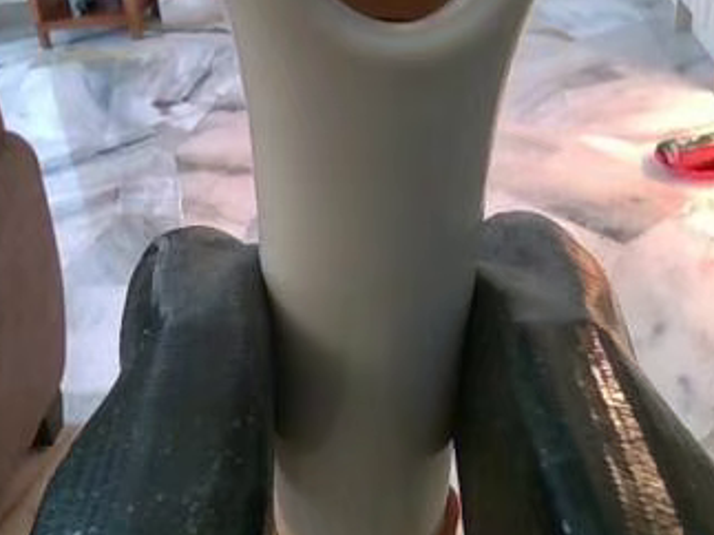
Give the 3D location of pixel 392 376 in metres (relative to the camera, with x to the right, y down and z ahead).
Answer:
(0.003, 0.010, 0.086)

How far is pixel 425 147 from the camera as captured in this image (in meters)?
0.073

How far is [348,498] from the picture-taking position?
0.320 ft

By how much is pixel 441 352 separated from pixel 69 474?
0.036 meters

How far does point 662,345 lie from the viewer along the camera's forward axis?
1.298m

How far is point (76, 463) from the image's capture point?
0.216 ft

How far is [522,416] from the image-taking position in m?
0.069

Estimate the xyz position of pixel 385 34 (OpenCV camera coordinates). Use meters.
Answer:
(0.002, -0.017, 0.065)

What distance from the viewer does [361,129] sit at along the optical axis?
0.069 m

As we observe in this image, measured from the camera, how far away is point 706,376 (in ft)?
4.070

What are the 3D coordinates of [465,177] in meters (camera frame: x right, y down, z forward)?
(0.010, -0.008, 0.083)

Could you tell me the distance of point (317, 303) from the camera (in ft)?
0.266

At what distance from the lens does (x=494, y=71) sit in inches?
3.26
